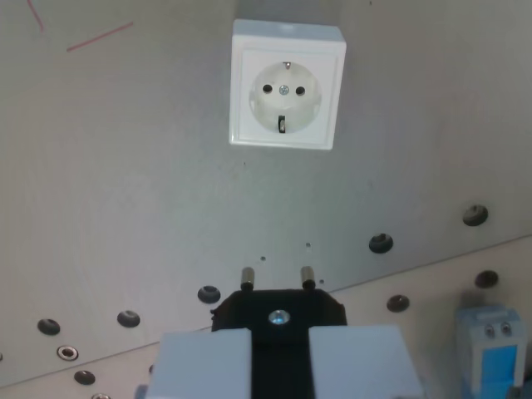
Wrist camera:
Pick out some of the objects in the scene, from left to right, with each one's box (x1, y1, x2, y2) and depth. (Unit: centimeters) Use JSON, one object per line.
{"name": "white power socket", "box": [229, 20, 346, 150], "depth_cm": 28.9}
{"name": "blue and grey device", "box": [456, 305, 527, 399], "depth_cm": 37.9}

